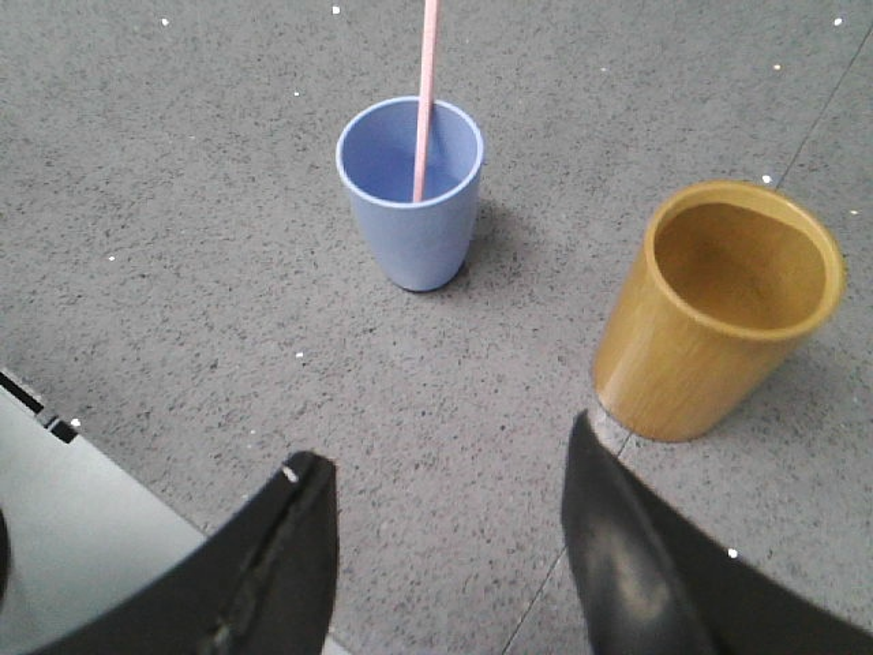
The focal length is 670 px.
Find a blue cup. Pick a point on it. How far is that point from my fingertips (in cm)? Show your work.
Where the fingertips would meet: pixel (449, 496), depth ≈ 11.7 cm
Blue cup: pixel (419, 239), depth ≈ 36.6 cm
Forward = object depth − fingertip depth = 36.6 − 11.7 = 24.9 cm
Right of the fingertips ≈ -1.0 cm
Down from the fingertips ≈ -7.1 cm
Straight-line distance = √(forward² + right² + down²) = √(24.9² + (-1.0)² + (-7.1)²) = 25.9 cm
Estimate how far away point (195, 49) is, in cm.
56.4
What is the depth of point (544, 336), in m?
0.420
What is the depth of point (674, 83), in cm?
52.6
